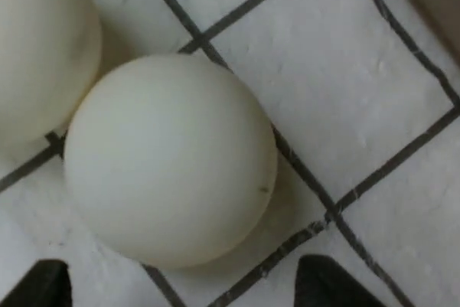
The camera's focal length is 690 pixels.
<question>Before the grasp: does the plain ball at pixel x=168, y=141 fit within a 2 inches grip aperture?</question>
<answer>yes</answer>
